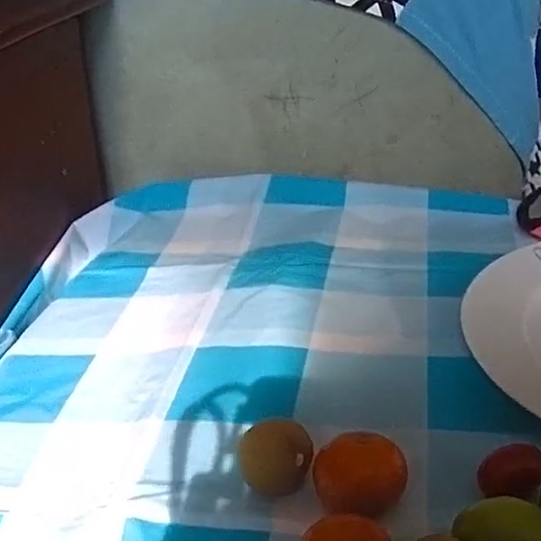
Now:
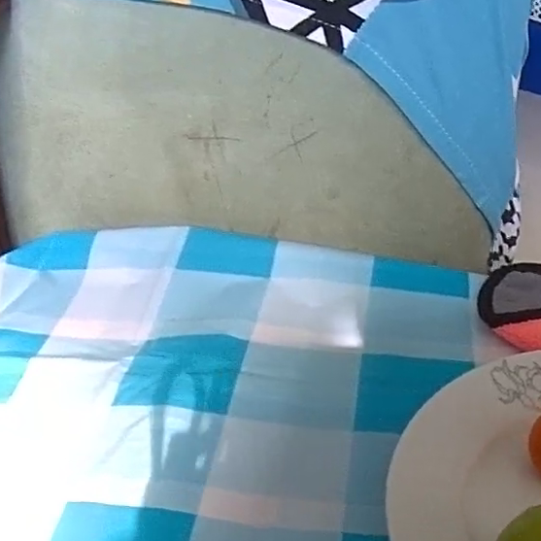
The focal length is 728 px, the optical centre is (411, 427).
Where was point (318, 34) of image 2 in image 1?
[374, 9]
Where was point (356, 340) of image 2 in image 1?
[421, 243]
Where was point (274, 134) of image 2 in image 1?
[341, 92]
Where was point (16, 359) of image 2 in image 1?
[135, 269]
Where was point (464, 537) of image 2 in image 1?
[525, 348]
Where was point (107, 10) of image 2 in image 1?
out of view
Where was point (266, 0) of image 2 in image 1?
out of view
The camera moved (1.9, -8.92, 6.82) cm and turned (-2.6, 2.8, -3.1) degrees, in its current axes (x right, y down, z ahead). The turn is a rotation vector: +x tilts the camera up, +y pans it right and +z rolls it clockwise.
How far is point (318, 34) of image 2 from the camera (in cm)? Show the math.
Match in image 1: (374, 9)
Lens distortion: too large to triangulate
Depth: about 33.2 cm
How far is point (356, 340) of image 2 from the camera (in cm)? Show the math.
Match in image 1: (421, 243)
Lens distortion: small
Corrected for the turn = (421, 243) rotated by (2.6, -2.8, 3.1) degrees = (396, 207)
Shift in y = 207 - 340 = -133 px
Pixels from centre = 207 - 427 = -220 px
Depth = (focal length * move down - pixels from centre * move ahead) / shift = (728 * (-8.92) - (-220) * 6.82) / (-133) = (-6493.76 - (-1500.4)) / (-133) = -4993.36 / (-133) = 37.5 cm
